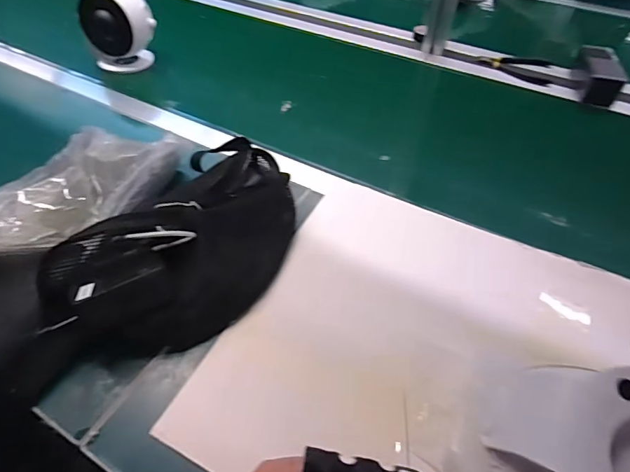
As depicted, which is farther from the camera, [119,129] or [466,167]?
[466,167]

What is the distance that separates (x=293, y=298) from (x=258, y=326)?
44 millimetres

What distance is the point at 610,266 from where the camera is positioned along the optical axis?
1.805 ft

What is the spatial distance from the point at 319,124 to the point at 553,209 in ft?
2.164

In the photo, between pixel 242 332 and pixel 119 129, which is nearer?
pixel 242 332

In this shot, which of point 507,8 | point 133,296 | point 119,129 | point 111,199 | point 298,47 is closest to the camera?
point 133,296

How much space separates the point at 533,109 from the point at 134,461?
0.830m

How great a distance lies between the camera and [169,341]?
38.4cm

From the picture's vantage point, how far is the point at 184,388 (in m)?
0.360

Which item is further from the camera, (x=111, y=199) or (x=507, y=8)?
(x=507, y=8)

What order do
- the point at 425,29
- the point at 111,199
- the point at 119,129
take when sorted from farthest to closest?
the point at 425,29
the point at 119,129
the point at 111,199

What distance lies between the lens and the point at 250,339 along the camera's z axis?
394 millimetres

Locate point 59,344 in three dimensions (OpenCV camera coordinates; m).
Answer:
(-0.213, 0.090, 0.356)

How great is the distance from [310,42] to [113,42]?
532 mm

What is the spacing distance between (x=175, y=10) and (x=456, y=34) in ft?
2.414

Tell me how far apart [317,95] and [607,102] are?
2.203 feet

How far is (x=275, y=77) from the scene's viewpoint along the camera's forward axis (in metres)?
1.152

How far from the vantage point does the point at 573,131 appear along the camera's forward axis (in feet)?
2.272

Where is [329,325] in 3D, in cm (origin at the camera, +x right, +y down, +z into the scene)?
(1.4, 8.6, 41.4)

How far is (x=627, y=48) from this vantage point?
3.782ft

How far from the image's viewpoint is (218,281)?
40.1 centimetres

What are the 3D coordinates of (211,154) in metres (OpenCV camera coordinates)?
(-0.125, -0.099, 0.503)

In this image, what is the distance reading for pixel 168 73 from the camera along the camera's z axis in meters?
1.146
